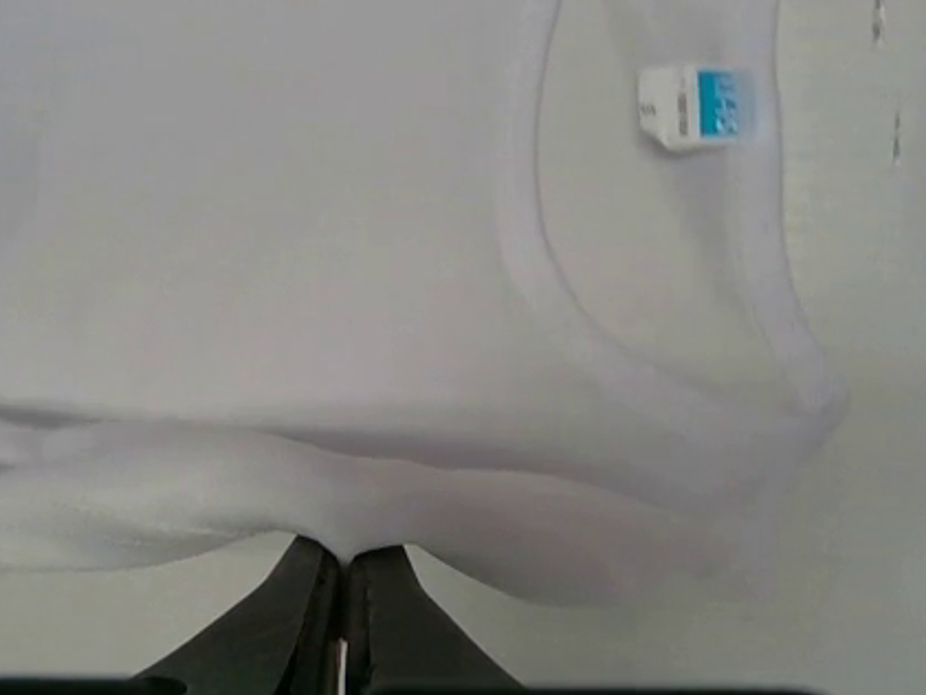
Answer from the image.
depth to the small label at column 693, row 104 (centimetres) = 24.7
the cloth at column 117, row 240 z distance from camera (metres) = 0.290
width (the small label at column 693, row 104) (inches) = 1.2
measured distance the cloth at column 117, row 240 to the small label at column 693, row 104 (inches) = 7.4
